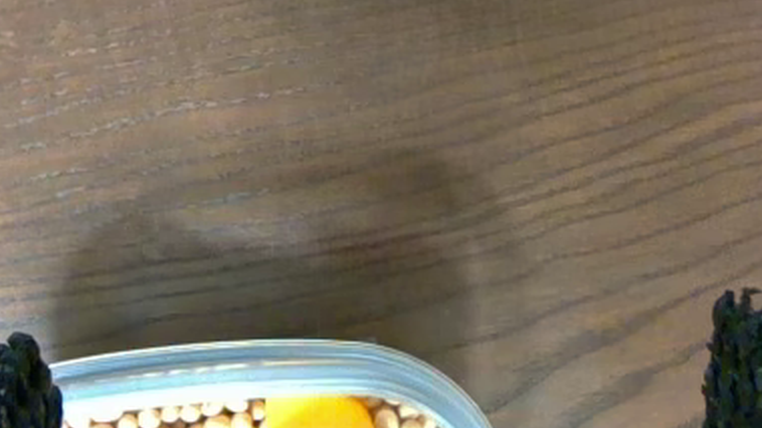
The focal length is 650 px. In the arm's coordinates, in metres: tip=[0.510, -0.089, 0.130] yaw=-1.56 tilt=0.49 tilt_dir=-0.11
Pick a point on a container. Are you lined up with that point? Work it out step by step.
Container: pixel (254, 368)
Going straight down, the gripper lands at: (337, 272)
Gap right in the picture ≈ -0.022 m
Gap up in the picture ≈ -0.015 m
Picture right, in the arm's axes = (cos(yaw), sin(yaw)) = (cos(-1.56), sin(-1.56)) = (0.011, -1.000)
Picture up, in the arm's axes = (-sin(yaw), cos(yaw)) = (1.000, 0.011)
Move = gap right · picture right + gap up · picture up = -0.022 · (0.011, -1.000) + (-0.015) · (1.000, 0.011) = (-0.015, 0.022) m
Goal = tip + move = (0.510, -0.089) + (-0.015, 0.022) = (0.495, -0.067) m
Distance to move = √((-0.015)² + 0.022²) = 0.027 m
Lined up (within 0.02 m)? 0.027 ≥ 0.02, so no
